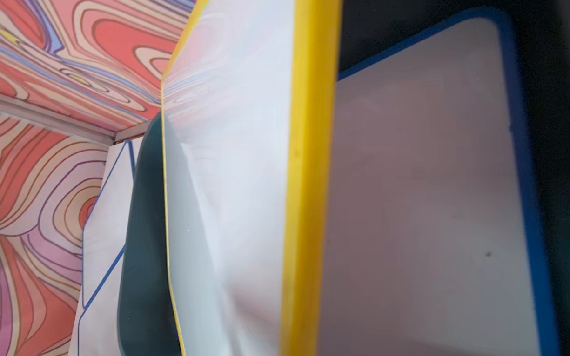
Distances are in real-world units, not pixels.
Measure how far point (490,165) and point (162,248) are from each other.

12.2 inches

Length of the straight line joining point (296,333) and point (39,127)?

31.8 inches

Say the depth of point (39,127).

24.7 inches

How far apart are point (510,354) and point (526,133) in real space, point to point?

3.6 inches

